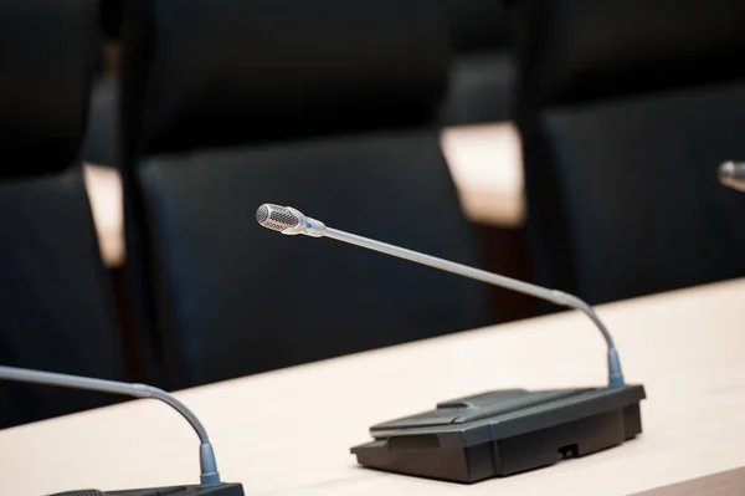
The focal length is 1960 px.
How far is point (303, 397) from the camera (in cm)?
198.6
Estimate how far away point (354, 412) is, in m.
1.901
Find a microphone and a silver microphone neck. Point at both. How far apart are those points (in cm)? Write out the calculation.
Microphone: pixel (491, 413), depth ~ 162.0 cm
Silver microphone neck: pixel (466, 272), depth ~ 164.1 cm
Difference in the image plane ~ 11.7 cm
Depth difference = 164.1 - 162.0 = 2.1 cm
Straight-line distance = sqrt(difference in the image plane**2 + depth difference**2) = sqrt(11.7**2 + 2.1**2) = 11.9 cm
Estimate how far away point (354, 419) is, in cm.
186.9
